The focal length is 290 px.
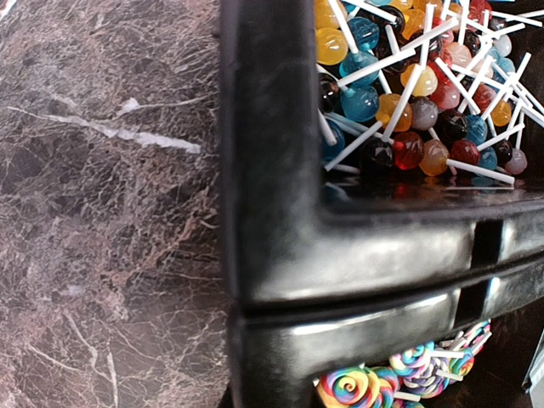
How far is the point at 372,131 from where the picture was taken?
0.10m

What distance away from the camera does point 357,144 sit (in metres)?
0.10

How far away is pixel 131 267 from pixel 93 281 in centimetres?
2.4

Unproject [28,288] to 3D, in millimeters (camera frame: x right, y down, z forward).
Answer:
(-132, 46, 121)

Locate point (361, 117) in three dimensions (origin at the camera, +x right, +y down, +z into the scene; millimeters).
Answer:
(35, -31, 98)

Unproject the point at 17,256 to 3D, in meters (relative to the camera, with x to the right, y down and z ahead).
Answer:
(-0.136, 0.028, 0.119)

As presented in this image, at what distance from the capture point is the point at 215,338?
0.14 metres

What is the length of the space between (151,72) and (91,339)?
14.5 cm

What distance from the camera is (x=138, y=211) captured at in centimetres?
13.0

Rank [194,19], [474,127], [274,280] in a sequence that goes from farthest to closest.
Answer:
[194,19] > [474,127] > [274,280]

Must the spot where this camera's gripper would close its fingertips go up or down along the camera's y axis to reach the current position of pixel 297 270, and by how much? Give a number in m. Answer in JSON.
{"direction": "up", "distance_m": 0.045}

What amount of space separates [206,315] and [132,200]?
6.8cm

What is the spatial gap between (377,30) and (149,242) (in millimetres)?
138

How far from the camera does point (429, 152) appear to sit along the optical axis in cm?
10.3

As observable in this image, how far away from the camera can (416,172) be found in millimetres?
106

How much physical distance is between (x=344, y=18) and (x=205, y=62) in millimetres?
70

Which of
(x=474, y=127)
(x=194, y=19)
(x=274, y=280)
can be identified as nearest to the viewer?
(x=274, y=280)

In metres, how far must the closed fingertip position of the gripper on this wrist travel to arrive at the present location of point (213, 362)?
0.07

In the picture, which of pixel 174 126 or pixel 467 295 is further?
pixel 174 126

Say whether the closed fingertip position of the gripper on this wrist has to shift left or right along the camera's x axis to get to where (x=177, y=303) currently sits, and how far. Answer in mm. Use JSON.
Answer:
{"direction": "left", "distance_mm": 46}

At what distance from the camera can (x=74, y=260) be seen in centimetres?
12.6

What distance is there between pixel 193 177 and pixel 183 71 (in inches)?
2.06

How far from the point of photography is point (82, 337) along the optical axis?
0.423ft

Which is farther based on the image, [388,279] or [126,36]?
[126,36]

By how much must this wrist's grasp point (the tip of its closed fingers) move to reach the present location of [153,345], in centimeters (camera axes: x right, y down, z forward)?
(-6.2, 2.1, 4.4)

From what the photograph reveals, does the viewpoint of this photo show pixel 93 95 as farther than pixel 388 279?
Yes

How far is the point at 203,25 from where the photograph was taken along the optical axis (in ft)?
0.42
